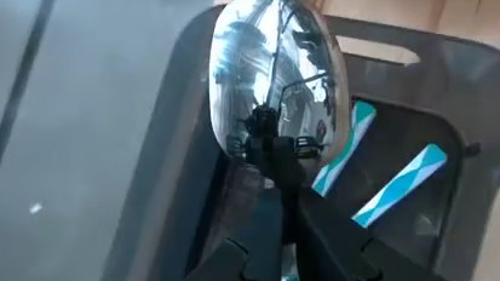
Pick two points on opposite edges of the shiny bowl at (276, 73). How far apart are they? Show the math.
Real span ≈ 3.5 cm
Edge pixels: (208, 74), (344, 74)
Span in the image = 344 − 208 = 136 px
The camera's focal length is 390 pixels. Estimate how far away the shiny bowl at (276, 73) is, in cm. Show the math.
Distance from the camera = focal length × real span ÷ span in the image = 390 × 3.5 ÷ 136 = 10.0 cm
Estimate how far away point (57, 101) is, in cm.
141.8
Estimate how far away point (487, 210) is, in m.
0.189
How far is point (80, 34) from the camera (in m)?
1.423
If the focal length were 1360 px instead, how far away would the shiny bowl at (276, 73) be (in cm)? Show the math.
Distance from the camera = focal length × real span ÷ span in the image = 1360 × 3.5 ÷ 136 = 35.0 cm
